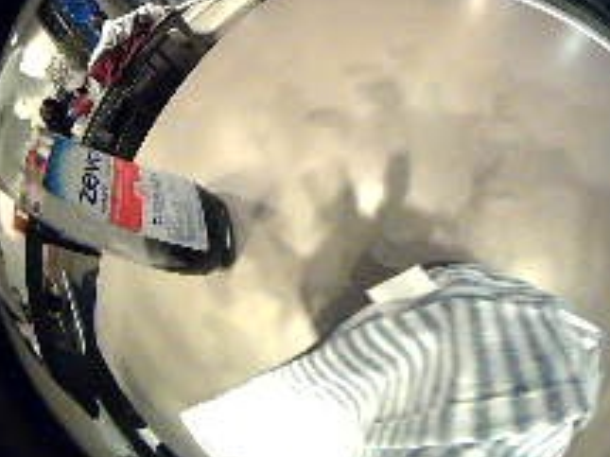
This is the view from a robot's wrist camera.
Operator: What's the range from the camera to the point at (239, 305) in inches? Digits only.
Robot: 7.3
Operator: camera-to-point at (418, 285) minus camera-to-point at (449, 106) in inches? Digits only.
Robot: -1.6
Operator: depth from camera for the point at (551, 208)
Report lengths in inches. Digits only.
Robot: 3.7
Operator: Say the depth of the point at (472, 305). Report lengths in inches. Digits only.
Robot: 2.7
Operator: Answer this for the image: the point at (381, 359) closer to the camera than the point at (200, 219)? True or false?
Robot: true
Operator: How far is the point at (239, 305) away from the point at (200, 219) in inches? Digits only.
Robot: 3.1
